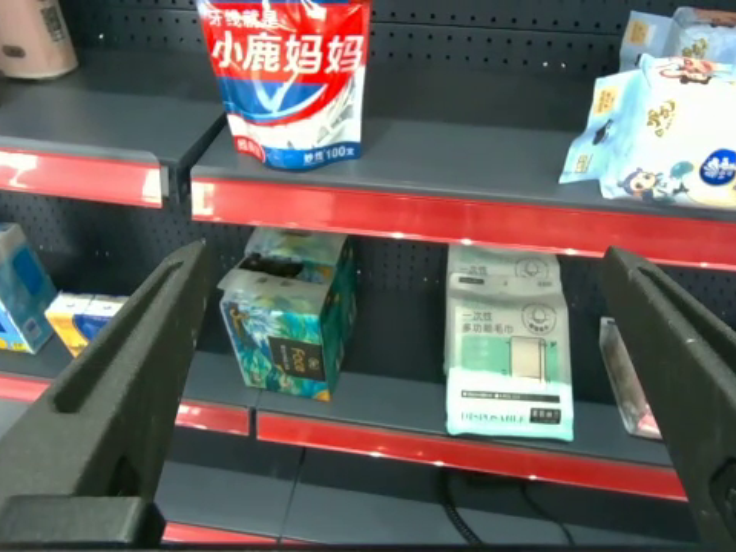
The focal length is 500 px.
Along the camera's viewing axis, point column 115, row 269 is 874 mm out.
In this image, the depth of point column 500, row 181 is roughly 447 mm.
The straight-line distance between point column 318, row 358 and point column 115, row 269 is 456 mm.
